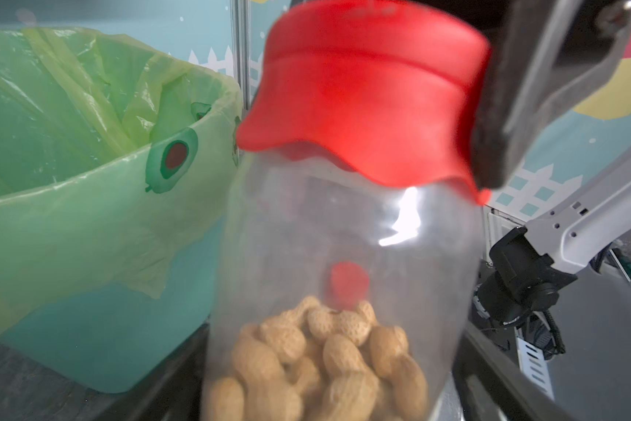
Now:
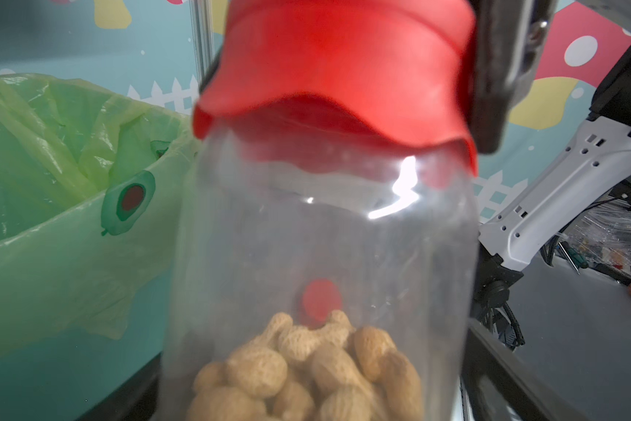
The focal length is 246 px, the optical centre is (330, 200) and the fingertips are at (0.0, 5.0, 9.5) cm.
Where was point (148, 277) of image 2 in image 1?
[187, 240]
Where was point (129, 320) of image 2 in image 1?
[168, 281]
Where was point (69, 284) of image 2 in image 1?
[114, 238]
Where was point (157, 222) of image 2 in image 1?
[198, 186]
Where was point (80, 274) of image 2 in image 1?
[124, 229]
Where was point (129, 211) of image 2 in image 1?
[172, 170]
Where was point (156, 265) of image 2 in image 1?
[196, 229]
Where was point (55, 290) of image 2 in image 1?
[100, 242]
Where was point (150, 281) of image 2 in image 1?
[189, 244]
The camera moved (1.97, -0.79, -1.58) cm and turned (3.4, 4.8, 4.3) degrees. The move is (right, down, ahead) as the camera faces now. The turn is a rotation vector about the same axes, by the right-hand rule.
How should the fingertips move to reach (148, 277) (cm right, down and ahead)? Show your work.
Match in image 1: (187, 240)
Lens distortion: small
Without the rotation = (187, 240) rotated by (-3.4, -4.8, -4.3) degrees = (160, 270)
Disparity in x = 160 - 148 = 12 px
Pixels from centre = 160 - 330 = -170 px
Depth = (focal length × move right - pixels from centre × move ahead) / disparity = (246 × 1.97 - (-170) × (-1.58)) / 12 = (484.62 - 268.6) / 12 = 216.02 / 12 = 18.0 cm
Right of the camera ≈ -13.4 cm
Down from the camera ≈ 5.3 cm
From the fingertips = (right, down, depth) - fingertips = (-13.4, 5.3, 18.0) - (0.0, 5.0, 9.5) = (-13.4, 0.3, 8.5) cm
Between the fingers? no
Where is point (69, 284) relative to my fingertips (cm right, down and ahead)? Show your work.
Match in image 1: (114, 238)
Lens distortion: small
Without the rotation = (114, 238) rotated by (-3.4, -4.8, -4.3) degrees = (76, 276)
Disparity in y = 276 - 284 = -8 px, too small to triangulate
Depth by eye ≈ 13.7 cm
Right of the camera ≈ -14.6 cm
Down from the camera ≈ 4.4 cm
From the fingertips = (right, down, depth) - fingertips = (-14.6, 4.4, 13.7) - (0.0, 5.0, 9.5) = (-14.6, -0.6, 4.2) cm
Between the fingers? no
